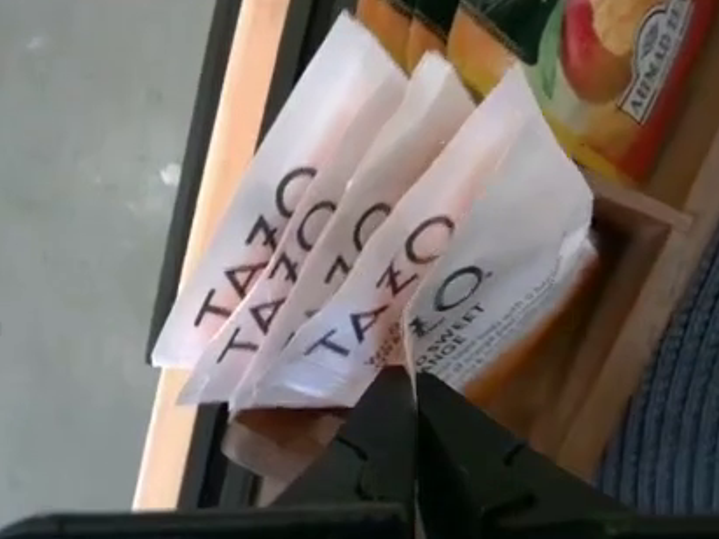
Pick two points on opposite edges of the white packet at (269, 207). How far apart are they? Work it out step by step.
Actual span ≈ 7.0 cm
Edges: (166, 367), (377, 41)
Span in the image = √((377 - 166)² + (367 - 41)²) = 388 px
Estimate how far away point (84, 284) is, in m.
1.089
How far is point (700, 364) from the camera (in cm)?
15.9
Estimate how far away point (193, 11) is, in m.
1.032
